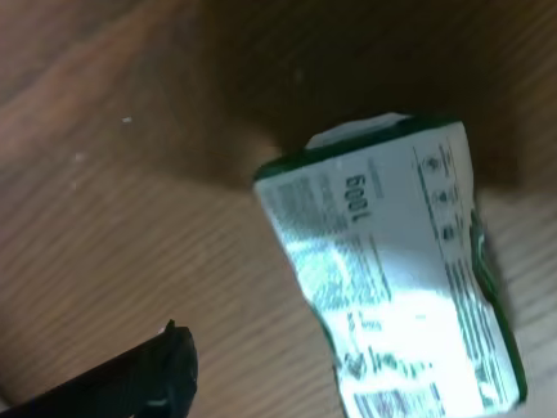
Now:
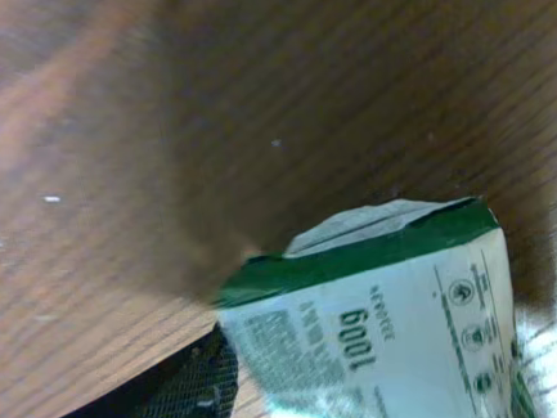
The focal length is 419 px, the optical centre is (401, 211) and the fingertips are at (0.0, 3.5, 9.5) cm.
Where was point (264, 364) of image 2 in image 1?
[290, 220]
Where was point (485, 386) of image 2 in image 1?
[449, 235]
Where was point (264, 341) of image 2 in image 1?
[291, 202]
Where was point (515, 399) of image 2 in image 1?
[474, 255]
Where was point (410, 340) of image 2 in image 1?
[395, 199]
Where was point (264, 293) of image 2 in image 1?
[292, 167]
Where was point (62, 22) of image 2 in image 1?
out of view
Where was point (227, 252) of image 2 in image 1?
[259, 155]
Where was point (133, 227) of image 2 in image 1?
[188, 140]
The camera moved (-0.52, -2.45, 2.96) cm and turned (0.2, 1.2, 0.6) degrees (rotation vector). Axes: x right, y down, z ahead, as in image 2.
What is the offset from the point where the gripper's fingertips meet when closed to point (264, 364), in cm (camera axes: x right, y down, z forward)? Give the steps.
Match in image 1: (290, 220)
Lens distortion: small
Corrected for the turn = (290, 220) rotated by (-0.2, -1.2, -0.6) degrees = (281, 223)
Parallax in y = 223 − 364 = -141 px
Pixels from centre = 223 − 211 = 12 px
Depth = (focal length × move down − pixels from centre × move ahead) / parallax = (419 × (-2.45) − 12 × 2.96) / (-141) = (-1026.55 − 35.52) / (-141) = -1062.07 / (-141) = 7.5 cm
Right of the camera = (x − centre x) × depth / focal length = (264 − 401) × 7.5 / 419 = -2.5 cm
Down from the camera = (y − centre y) × depth / focal length = (364 − 211) × 7.5 / 419 = 2.7 cm
Offset = (right, down, depth) − fingertips = (-2.5, 2.7, 7.5) − (0.0, 3.5, 9.5) = (-2.5, -0.8, -2.0) cm
Is that point where the fingertips would close? maybe
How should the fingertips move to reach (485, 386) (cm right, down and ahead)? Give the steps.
Match in image 1: (449, 235)
Lens distortion: small
Corrected for the turn = (449, 235) rotated by (-0.2, -1.2, -0.6) degrees = (440, 236)
Parallax in y = 236 − 386 = -150 px
Pixels from centre = 236 − 211 = 25 px
Depth = (focal length × move down − pixels from centre × move ahead) / parallax = (419 × (-2.45) − 25 × 2.96) / (-150) = (-1026.55 − 74) / (-150) = -1100.55 / (-150) = 7.3 cm
Right of the camera = (x − centre x) × depth / focal length = (485 − 401) × 7.3 / 419 = 1.5 cm
Down from the camera = (y − centre y) × depth / focal length = (386 − 211) × 7.3 / 419 = 3.0 cm
Offset = (right, down, depth) − fingertips = (1.5, 3.0, 7.3) − (0.0, 3.5, 9.5) = (1.5, -0.5, -2.2) cm
Is that point where the fingertips would close? maybe
